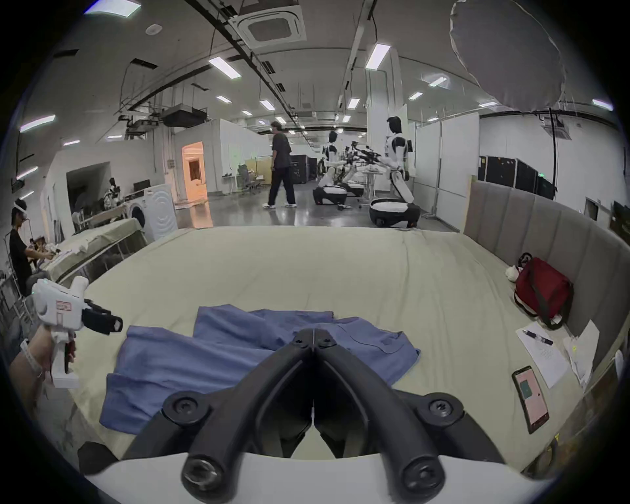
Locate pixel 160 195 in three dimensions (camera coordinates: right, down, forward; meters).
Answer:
(-2.224, -0.824, 1.985)

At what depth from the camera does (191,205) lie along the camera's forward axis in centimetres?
501.5

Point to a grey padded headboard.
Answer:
(532, 225)

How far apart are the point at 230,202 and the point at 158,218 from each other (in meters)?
2.985

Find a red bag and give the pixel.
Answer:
(542, 292)

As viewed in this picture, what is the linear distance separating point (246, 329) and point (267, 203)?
3963 millimetres

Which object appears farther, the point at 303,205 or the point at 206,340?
the point at 303,205

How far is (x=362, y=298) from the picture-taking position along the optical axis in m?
0.468

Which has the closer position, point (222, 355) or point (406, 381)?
point (406, 381)

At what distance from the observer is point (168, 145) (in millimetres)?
5066

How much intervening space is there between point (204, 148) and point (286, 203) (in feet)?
15.389

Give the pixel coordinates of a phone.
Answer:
(530, 397)

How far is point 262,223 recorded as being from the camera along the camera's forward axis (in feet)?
9.413

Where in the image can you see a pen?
(546,340)

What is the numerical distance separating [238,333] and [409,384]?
0.345 m

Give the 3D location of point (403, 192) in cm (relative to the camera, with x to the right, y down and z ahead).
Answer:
(120.1, -81.2, 227.3)

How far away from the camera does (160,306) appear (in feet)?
1.336

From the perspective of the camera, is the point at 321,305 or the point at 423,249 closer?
the point at 321,305

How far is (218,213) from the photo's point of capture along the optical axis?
3.828 m

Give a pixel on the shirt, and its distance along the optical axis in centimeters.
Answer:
[221, 353], 29.1 centimeters

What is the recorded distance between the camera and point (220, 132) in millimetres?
5307

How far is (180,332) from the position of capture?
33.6 centimetres
